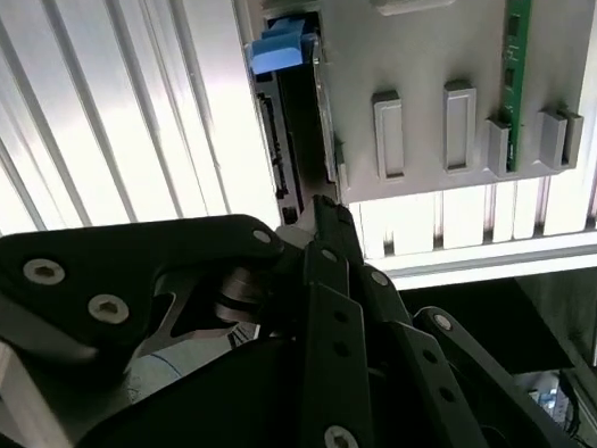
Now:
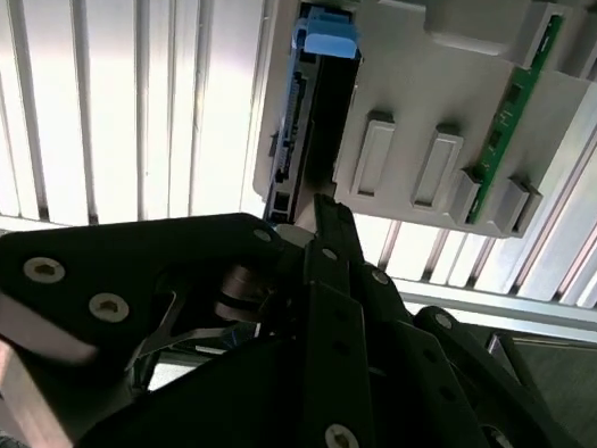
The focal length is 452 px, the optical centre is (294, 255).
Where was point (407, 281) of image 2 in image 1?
[468, 247]
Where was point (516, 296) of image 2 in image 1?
[595, 228]
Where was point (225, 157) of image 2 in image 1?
[253, 184]
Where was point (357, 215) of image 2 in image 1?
[396, 198]
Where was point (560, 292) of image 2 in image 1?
out of view
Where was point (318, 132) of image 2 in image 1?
[300, 141]
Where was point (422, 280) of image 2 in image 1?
[484, 242]
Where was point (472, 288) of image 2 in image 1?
[541, 234]
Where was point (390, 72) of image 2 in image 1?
[379, 51]
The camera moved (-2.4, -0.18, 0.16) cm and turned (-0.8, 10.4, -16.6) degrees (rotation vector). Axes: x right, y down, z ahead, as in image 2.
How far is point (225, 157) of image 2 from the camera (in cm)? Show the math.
Match in image 1: (253, 184)
Lens distortion: small
Corrected for the turn = (253, 184) rotated by (0.8, -10.4, 16.6) degrees = (193, 154)
Shift in x = 193 - 225 = -32 px
Pixels from centre = 193 - 294 = -101 px
Depth = (focal length * move right - pixels from centre * move ahead) / shift = (452 * (-2.4) - (-101) * 0.16) / (-32) = (-1084.8 - (-16.16)) / (-32) = -1068.64 / (-32) = 33.4 cm
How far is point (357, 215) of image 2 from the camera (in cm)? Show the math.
Match in image 1: (396, 198)
Lens distortion: small
Corrected for the turn = (396, 198) rotated by (0.8, -10.4, 16.6) degrees = (326, 212)
Shift in x = 326 - 357 = -31 px
Pixels from centre = 326 - 294 = 32 px
Depth = (focal length * move right - pixels from centre * move ahead) / shift = (452 * (-2.4) - 32 * 0.16) / (-31) = (-1084.8 - 5.12) / (-31) = -1089.92 / (-31) = 35.2 cm
